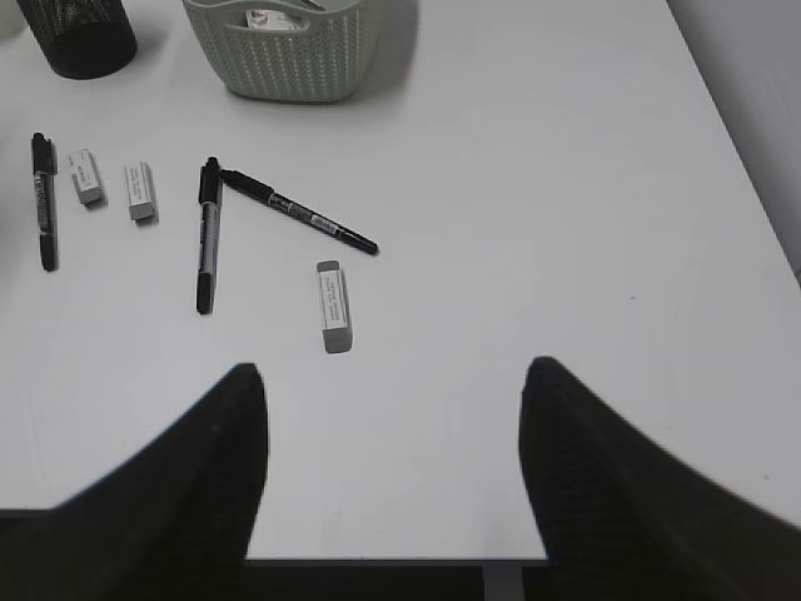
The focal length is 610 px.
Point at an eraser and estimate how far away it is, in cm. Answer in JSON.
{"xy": [338, 328], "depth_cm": 38.2}
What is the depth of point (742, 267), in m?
0.420
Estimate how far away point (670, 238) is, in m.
0.435
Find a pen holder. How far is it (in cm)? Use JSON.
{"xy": [84, 36], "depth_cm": 52.4}
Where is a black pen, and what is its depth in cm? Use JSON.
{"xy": [238, 180], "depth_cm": 46.2}
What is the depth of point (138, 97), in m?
0.531
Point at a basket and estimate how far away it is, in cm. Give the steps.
Pixel: (318, 63)
Opposite edges: (204, 51), (373, 51)
Span in the image = 373 - 204 = 169 px
Physical span ≈ 13.4 cm
Depth = focal length · physical span / span in the image = 610 · 13.4 / 169 = 48.4 cm
